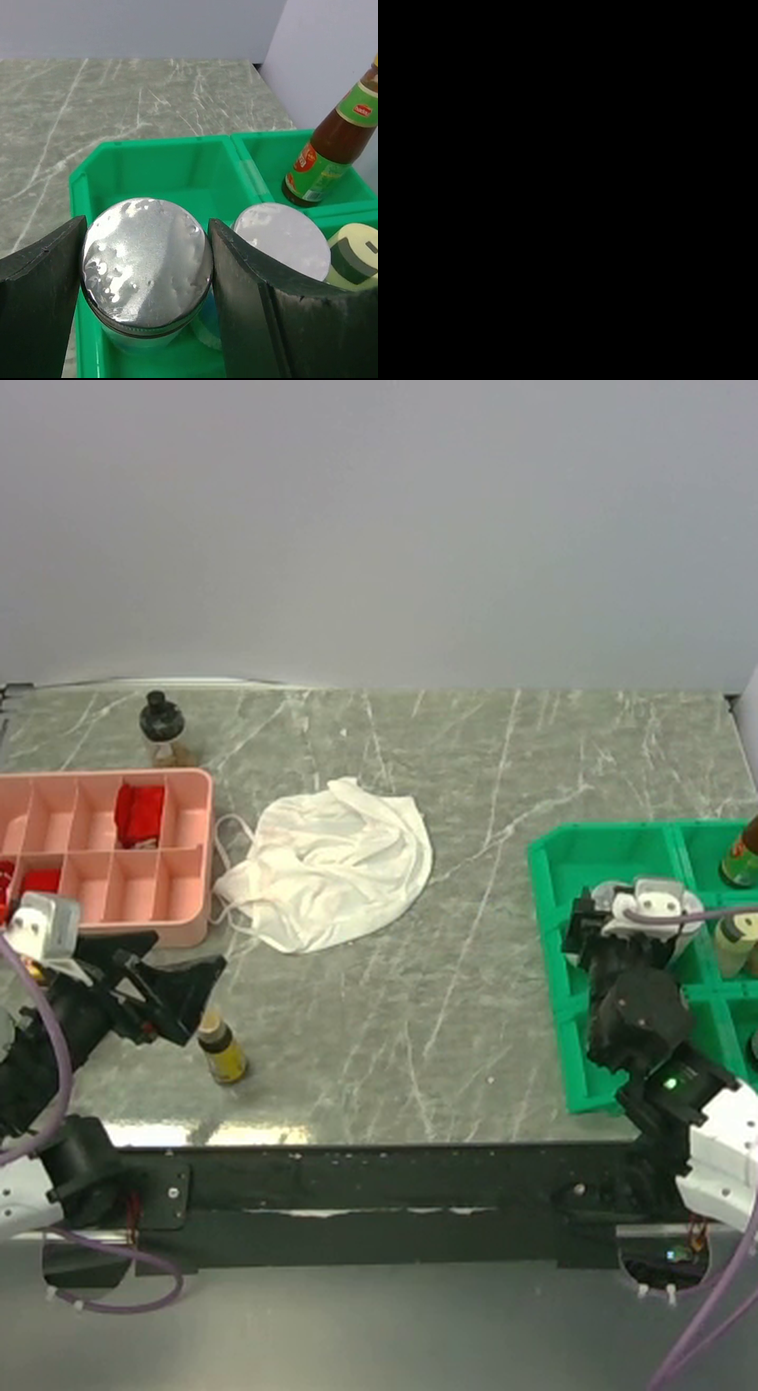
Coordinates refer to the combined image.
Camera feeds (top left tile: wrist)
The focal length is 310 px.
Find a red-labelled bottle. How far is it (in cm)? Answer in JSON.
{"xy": [328, 150], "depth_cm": 32.4}
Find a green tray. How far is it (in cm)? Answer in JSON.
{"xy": [144, 143], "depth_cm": 32.5}
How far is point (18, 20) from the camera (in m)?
0.51
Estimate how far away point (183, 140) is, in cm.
33.5
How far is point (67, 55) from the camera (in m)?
0.56
